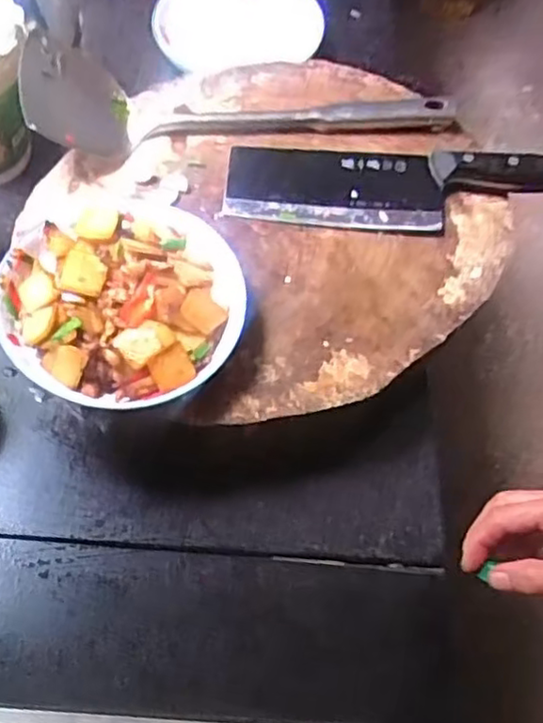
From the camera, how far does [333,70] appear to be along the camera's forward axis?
2.327ft

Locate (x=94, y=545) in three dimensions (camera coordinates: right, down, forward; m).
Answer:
(-0.144, 0.149, 0.494)

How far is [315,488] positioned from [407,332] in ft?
0.47

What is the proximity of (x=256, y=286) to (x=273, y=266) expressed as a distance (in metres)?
0.03

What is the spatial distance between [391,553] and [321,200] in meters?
0.31

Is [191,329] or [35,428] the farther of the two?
[35,428]

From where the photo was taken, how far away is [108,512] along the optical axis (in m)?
0.51

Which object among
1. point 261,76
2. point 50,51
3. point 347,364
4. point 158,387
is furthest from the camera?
point 261,76

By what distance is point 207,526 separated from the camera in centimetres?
51.7

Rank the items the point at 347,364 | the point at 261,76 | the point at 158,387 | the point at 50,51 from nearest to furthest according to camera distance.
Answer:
the point at 158,387 < the point at 347,364 < the point at 50,51 < the point at 261,76

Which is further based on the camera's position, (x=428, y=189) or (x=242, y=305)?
(x=428, y=189)

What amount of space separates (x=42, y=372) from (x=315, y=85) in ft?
1.32

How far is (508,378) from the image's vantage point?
1.49 metres

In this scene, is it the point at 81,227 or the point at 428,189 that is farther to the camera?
the point at 428,189

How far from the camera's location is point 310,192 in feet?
2.05

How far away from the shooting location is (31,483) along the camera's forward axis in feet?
1.70

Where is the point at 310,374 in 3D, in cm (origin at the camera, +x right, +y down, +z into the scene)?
(2.6, 1.5, 52.3)

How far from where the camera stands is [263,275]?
0.57 m

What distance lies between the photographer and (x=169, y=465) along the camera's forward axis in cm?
54.1

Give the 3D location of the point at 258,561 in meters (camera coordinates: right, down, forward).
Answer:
(-0.011, 0.164, 0.511)

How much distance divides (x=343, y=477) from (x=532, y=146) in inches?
64.17

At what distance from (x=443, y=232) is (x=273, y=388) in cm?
21.3

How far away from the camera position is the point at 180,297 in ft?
1.65
